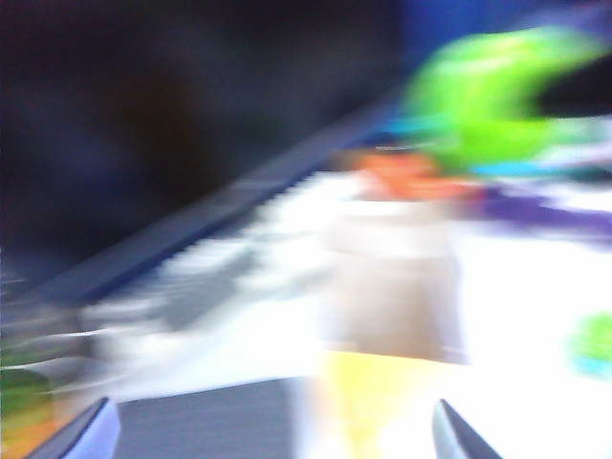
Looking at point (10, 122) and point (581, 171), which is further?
point (581, 171)

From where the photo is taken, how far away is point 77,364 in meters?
0.583

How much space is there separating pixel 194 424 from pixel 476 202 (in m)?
0.501

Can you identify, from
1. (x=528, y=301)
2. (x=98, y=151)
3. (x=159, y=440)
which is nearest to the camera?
(x=98, y=151)

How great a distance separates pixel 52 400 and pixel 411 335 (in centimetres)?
41.8

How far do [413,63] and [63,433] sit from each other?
0.649 m

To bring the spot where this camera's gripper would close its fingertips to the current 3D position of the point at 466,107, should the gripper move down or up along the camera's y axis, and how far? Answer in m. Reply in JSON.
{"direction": "up", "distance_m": 0.102}

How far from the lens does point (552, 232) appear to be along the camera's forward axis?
63.7cm

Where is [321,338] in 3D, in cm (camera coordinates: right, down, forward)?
(1.0, 14.8, 59.7)

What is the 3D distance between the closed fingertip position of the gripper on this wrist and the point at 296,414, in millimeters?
440

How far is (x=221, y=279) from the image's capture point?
661 mm

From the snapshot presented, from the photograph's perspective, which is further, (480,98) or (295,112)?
(295,112)

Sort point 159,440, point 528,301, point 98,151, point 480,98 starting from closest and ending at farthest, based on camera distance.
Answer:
point 480,98 → point 98,151 → point 159,440 → point 528,301

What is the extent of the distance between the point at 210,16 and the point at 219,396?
0.432m

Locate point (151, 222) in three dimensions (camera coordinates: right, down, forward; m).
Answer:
(-0.198, -0.010, 0.530)

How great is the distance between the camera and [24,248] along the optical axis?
0.459 metres

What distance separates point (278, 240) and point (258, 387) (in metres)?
0.240

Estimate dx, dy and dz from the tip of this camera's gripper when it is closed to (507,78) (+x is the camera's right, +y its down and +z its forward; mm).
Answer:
(105, -113, 121)

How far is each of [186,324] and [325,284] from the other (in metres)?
0.210

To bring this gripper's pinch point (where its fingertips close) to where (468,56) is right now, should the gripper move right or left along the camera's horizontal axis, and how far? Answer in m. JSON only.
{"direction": "right", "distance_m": 0.090}

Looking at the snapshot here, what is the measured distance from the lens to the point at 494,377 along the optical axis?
1.657ft

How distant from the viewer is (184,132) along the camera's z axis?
49.3 cm

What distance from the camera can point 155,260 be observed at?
71.3cm

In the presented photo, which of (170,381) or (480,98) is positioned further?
(170,381)

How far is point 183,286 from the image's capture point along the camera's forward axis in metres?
0.663

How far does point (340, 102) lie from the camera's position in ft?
1.959

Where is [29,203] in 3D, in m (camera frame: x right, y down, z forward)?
(-0.287, -0.028, 0.440)
